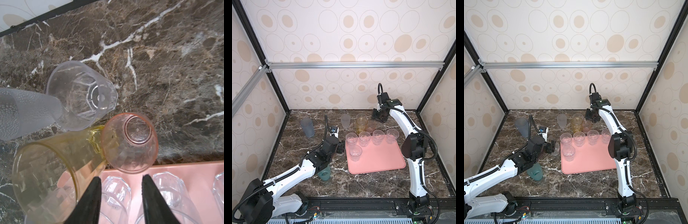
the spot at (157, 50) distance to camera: 0.203 meters.
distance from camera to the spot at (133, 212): 0.246 meters.
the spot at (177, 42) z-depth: 0.191 meters.
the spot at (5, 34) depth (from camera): 0.334 meters.
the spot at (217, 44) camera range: 0.172 meters.
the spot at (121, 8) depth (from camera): 0.219 meters.
